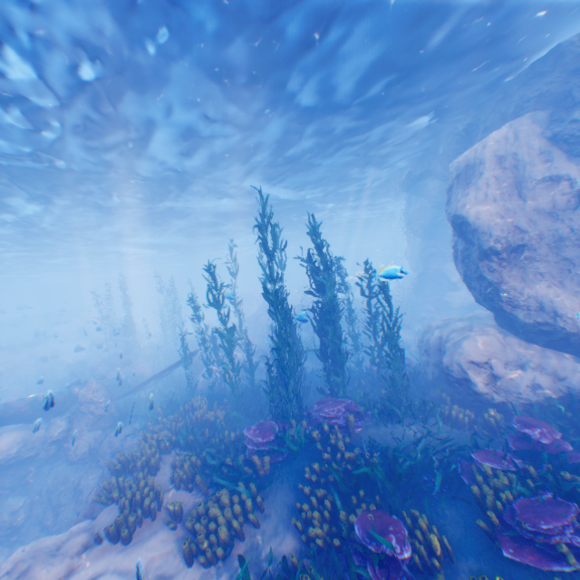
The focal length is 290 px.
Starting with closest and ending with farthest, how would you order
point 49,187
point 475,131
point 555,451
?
point 555,451 → point 475,131 → point 49,187

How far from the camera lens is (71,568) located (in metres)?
6.31

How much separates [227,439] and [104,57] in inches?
466

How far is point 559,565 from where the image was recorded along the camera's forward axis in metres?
4.55

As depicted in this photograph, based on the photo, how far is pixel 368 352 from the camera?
38.2 feet

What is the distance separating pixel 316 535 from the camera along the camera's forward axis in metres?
6.16

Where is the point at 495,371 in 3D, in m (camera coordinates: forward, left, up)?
(8.97, -6.35, -2.51)

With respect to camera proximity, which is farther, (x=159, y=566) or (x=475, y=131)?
(x=475, y=131)

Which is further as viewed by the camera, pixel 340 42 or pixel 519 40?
pixel 519 40

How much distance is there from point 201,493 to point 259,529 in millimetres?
2125

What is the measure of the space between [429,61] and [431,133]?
6.53 metres

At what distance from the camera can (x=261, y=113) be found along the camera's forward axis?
38.8ft

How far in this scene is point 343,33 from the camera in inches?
333

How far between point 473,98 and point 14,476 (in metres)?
26.8

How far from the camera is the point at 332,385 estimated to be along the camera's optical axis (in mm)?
10047

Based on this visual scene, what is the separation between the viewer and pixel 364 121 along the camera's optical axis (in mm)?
13648

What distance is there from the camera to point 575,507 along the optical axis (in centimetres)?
496

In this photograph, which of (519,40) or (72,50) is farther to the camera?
(519,40)

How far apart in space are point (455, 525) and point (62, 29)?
47.1 ft

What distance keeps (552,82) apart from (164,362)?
1152 inches

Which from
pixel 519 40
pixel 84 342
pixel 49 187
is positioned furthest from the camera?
pixel 84 342

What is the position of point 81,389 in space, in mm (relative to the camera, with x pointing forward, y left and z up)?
(16109, 11604, -5512)

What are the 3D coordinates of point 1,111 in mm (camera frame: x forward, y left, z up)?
(9570, 9525, 5907)
